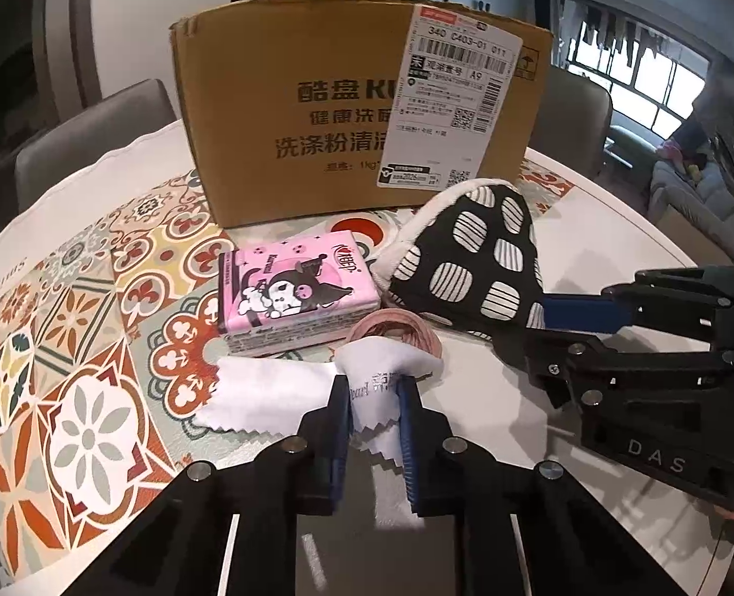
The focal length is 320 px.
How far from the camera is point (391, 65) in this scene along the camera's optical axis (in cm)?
14.1

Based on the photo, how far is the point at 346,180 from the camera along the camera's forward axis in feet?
0.645

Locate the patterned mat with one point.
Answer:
(94, 316)

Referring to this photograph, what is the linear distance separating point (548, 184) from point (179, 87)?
33.7cm

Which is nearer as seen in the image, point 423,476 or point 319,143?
point 423,476

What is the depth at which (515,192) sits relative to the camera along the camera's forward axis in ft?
0.478

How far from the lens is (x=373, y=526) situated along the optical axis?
3.74 inches

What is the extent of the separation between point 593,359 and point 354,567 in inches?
4.49

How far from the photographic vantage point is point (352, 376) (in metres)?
0.116

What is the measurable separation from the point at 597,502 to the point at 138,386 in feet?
0.610

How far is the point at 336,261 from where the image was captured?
144 mm

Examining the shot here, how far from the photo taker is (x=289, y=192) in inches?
7.67

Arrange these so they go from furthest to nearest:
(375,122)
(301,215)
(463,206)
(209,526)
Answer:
(301,215)
(375,122)
(463,206)
(209,526)

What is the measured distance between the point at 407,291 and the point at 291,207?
0.115 metres

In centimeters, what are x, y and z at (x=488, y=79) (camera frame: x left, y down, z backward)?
(-7.4, -13.6, -15.2)

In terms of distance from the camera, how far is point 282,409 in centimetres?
11.8

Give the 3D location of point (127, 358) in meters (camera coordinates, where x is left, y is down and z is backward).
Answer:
(0.131, 0.032, -0.135)

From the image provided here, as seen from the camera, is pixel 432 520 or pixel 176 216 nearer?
pixel 432 520
